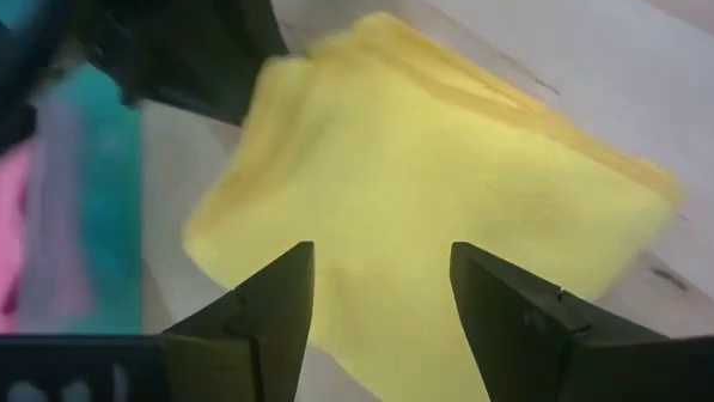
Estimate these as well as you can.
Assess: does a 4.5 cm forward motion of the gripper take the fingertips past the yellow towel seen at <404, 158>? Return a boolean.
false

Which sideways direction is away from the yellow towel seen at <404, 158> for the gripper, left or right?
left

